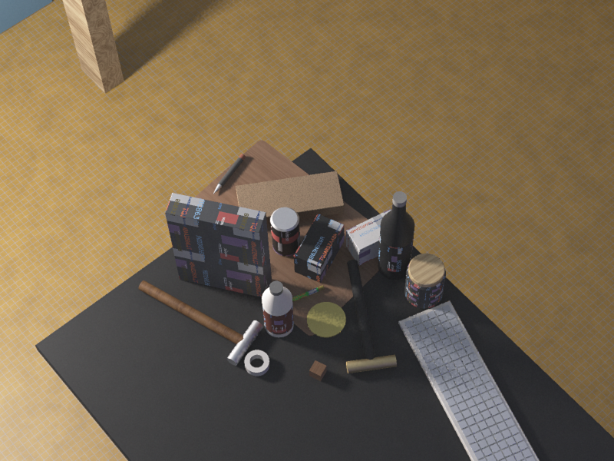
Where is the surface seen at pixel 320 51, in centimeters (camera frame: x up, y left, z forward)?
(61.7, -4.6, 437.8)

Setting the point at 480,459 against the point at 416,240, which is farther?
the point at 416,240

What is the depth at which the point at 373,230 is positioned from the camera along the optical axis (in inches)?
115.52

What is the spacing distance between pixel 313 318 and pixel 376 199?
1225 mm

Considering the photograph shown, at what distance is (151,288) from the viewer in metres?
2.92

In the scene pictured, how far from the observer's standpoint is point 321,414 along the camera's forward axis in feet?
9.13

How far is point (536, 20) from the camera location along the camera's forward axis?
174.48 inches

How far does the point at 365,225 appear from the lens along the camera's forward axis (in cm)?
294.1

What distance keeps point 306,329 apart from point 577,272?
4.365 feet

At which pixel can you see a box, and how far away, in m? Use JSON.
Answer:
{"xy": [318, 248], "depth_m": 2.906}

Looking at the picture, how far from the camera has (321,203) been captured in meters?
3.02

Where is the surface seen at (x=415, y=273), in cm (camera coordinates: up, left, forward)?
(-9.7, -24.2, 282.7)

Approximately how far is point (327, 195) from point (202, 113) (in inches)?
52.11

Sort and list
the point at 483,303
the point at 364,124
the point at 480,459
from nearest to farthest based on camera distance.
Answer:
1. the point at 480,459
2. the point at 483,303
3. the point at 364,124

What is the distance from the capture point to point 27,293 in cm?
391.5

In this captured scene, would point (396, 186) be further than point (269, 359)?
Yes

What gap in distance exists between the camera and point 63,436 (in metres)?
3.67

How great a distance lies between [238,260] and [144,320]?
28.2 centimetres
